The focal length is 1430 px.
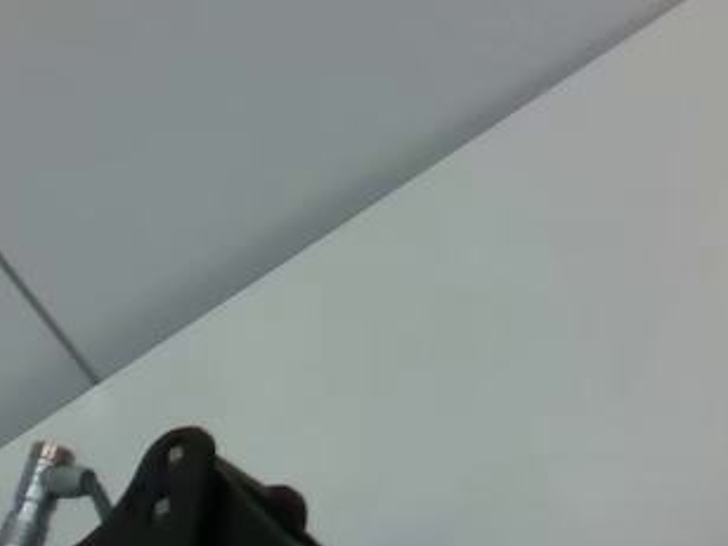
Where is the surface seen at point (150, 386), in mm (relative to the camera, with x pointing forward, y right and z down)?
(666, -101, 53)

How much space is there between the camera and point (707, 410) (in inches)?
19.96

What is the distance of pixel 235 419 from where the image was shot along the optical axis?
0.619m

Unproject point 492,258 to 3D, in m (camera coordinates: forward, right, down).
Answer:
(0.624, 0.055, -0.006)

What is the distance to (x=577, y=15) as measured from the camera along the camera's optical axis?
2.341 feet

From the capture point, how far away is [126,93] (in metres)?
0.649

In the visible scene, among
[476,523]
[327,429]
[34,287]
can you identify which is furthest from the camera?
[34,287]

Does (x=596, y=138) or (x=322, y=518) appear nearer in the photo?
(x=322, y=518)

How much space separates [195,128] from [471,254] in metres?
0.144

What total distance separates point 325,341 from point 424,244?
66 mm

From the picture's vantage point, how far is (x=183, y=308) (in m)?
0.713

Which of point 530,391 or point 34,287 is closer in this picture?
point 530,391

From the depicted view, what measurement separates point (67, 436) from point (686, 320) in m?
0.291

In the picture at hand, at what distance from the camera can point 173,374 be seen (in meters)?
0.664

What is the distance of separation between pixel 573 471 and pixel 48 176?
286 mm

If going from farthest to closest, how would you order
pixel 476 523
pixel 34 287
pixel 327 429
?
pixel 34 287, pixel 327 429, pixel 476 523

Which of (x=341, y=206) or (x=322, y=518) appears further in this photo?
(x=341, y=206)

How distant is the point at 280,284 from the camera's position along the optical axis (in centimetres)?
68.0

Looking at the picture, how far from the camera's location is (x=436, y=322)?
1.995 feet

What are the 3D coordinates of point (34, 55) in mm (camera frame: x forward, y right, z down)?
(625, -144, -95)

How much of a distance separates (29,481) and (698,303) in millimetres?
343

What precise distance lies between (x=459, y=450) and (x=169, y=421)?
0.157 metres

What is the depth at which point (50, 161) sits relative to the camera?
25.64 inches
